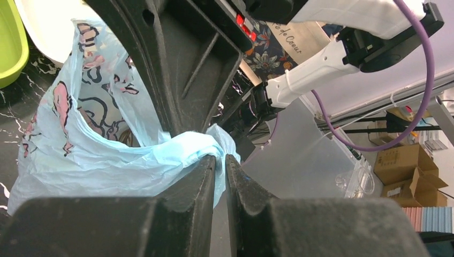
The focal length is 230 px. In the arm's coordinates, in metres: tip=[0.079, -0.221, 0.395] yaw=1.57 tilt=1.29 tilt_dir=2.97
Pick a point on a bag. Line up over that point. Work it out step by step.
Bag: pixel (103, 163)
Going straight down, the gripper lands at: (123, 198)
Offset right in the picture ≈ -0.065 m
Offset up in the picture ≈ -0.003 m
Picture right, in the arm's axes = (cos(yaw), sin(yaw)) = (cos(1.57), sin(1.57)) = (0.001, 1.000)
Picture up, in the arm's axes = (-sin(yaw), cos(yaw)) = (-1.000, 0.001)
Move = offset right × picture right + offset up × picture up = -0.065 × (0.001, 1.000) + (-0.003) × (-1.000, 0.001) = (0.003, -0.065) m
New position = tip + move = (0.079, -0.221) + (0.003, -0.065) = (0.082, -0.286) m
Length of the move = √(0.003² + (-0.065)²) = 0.065 m
Lined up to begin with (within 0.02 m)? 0.065 ≥ 0.02, so no
